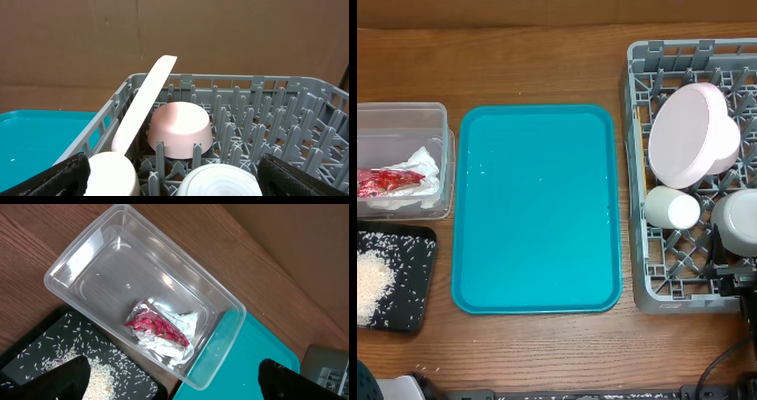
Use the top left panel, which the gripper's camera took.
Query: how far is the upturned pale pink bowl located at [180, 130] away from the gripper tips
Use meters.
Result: About 0.172 m
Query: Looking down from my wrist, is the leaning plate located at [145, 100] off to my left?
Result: Yes
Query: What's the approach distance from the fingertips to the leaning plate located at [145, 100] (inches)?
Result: About 5.3 in
